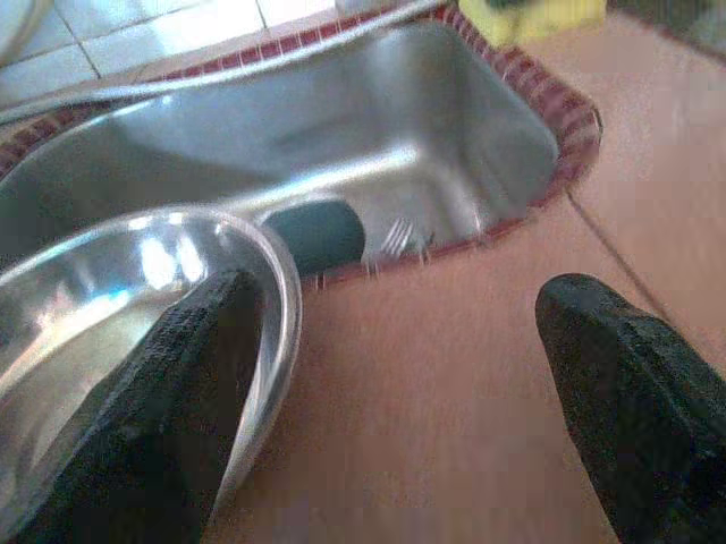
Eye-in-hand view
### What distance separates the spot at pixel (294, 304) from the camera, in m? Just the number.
0.125

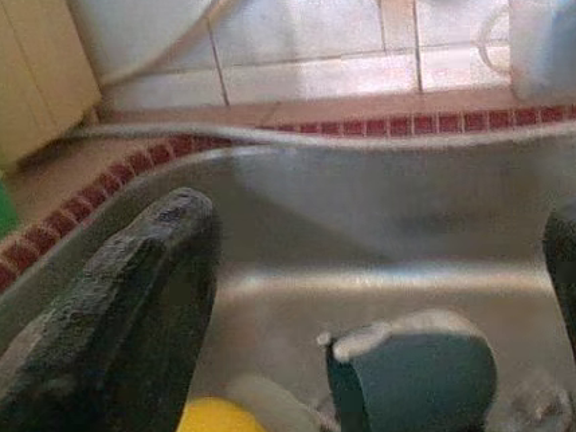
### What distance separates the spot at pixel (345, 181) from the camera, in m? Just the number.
0.437

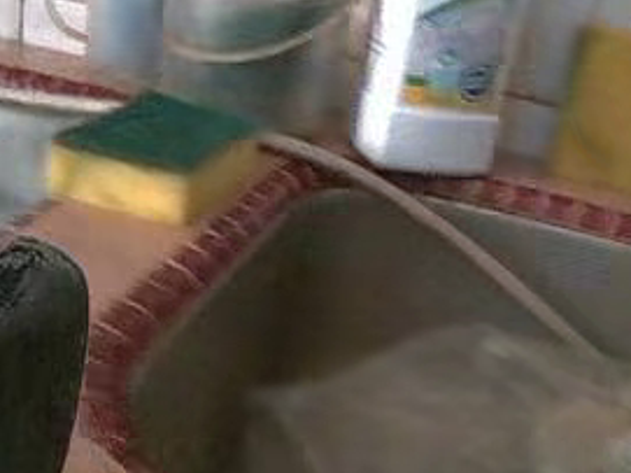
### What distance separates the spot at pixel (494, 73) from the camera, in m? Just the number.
0.495

